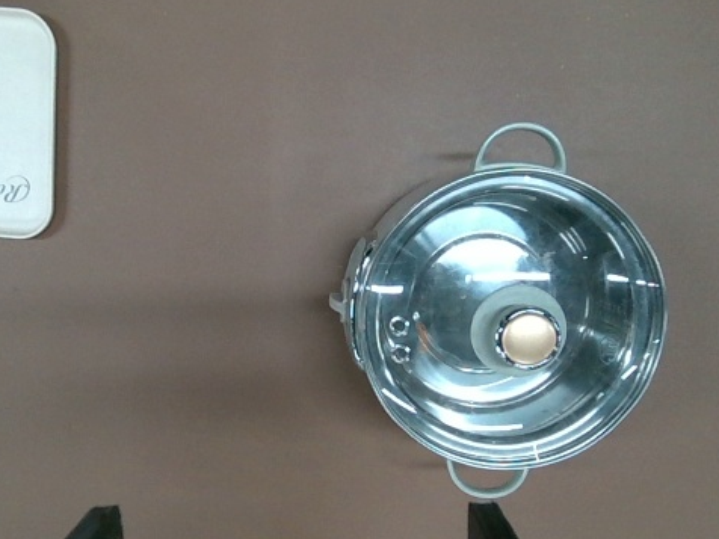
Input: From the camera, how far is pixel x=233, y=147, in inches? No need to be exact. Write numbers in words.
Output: twenty-three inches
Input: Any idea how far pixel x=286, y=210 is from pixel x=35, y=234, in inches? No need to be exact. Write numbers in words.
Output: ten inches
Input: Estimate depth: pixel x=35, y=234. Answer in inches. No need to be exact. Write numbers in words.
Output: twenty-three inches
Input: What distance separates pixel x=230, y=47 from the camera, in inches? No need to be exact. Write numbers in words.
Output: twenty-three inches
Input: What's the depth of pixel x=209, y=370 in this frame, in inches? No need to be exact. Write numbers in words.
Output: twenty-four inches
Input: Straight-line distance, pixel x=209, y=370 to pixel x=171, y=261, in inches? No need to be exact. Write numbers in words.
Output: five inches
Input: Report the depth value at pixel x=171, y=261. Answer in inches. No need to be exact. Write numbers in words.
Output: twenty-three inches
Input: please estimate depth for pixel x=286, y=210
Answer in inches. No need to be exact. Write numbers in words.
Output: twenty-three inches
